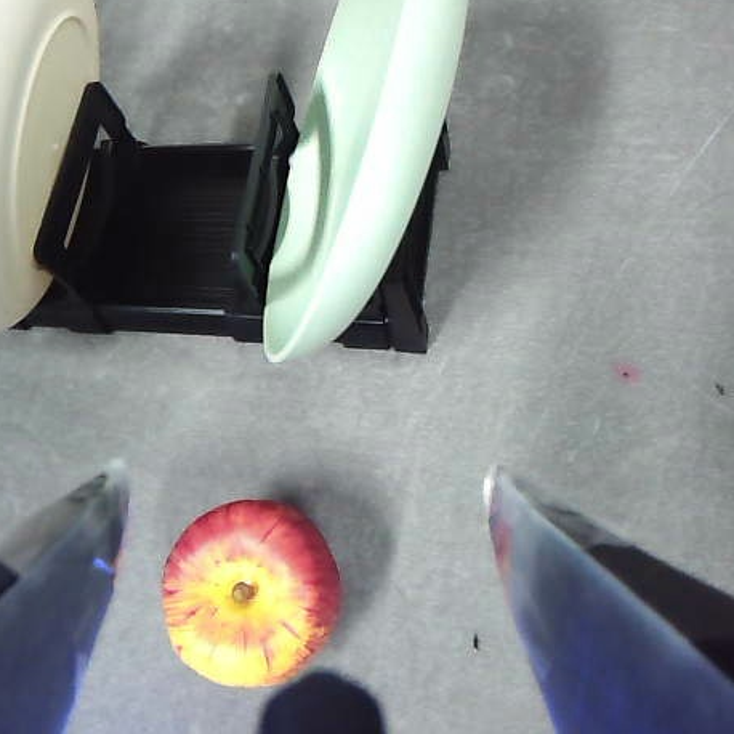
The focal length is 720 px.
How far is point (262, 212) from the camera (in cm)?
34.4
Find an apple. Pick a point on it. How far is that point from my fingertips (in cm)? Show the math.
Where the fingertips would meet: at (310, 486), depth ≈ 13.4 cm
Apple: at (250, 574), depth ≈ 28.2 cm
Forward = object depth - fingertip depth = 28.2 - 13.4 = 14.8 cm
Right of the fingertips ≈ -2.3 cm
Down from the fingertips ≈ 6.3 cm
Distance = √(forward² + right² + down²) = √(14.8² + (-2.3)² + 6.3²) = 16.2 cm
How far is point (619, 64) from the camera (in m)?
0.386
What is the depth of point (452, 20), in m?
0.211
